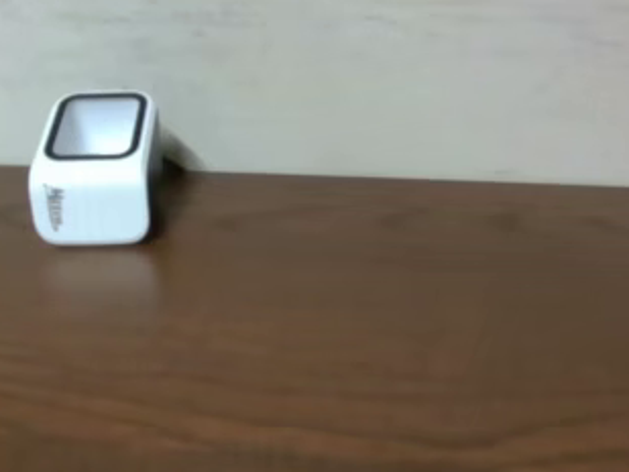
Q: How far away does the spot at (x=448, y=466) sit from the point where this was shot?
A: The camera is 31.4cm from the spot at (x=448, y=466).
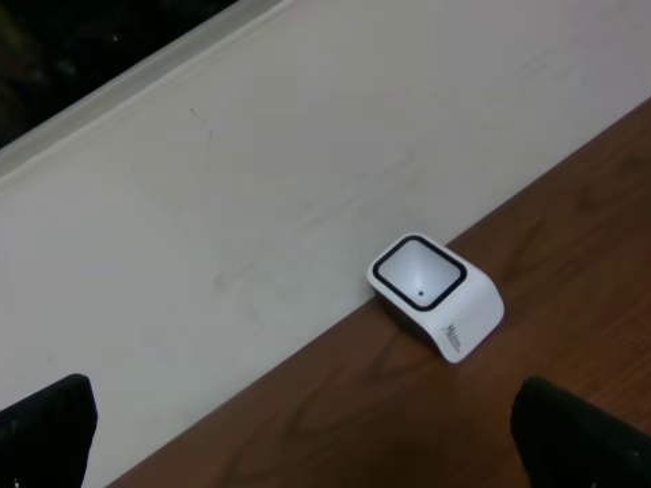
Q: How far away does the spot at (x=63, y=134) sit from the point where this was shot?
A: The camera is 38.8cm from the spot at (x=63, y=134).
